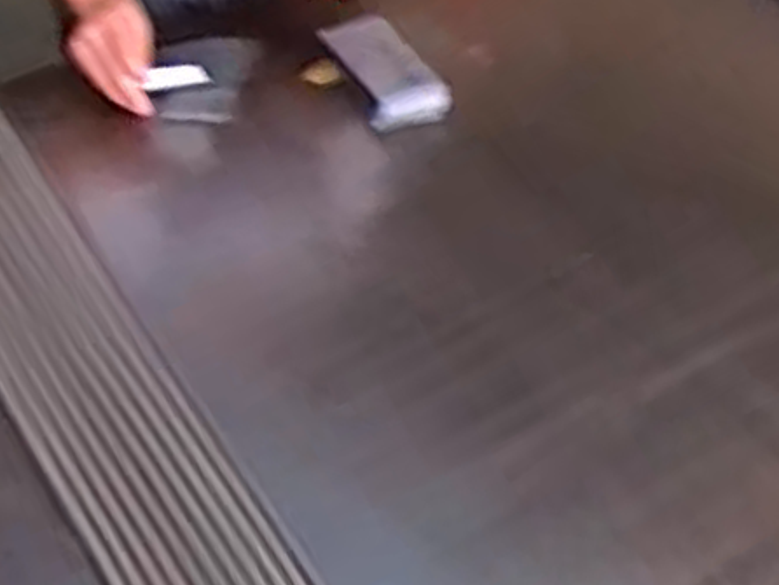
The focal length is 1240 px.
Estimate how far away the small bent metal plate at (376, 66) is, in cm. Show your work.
Edges: (353, 16), (423, 126)
Physical size ≈ 13.7 cm
Size in pixels = √((423 - 353)² + (126 - 16)²) = 130 px
Depth = focal length × physical size / size in pixels = 1240 × 13.7 / 130 = 130.7 cm
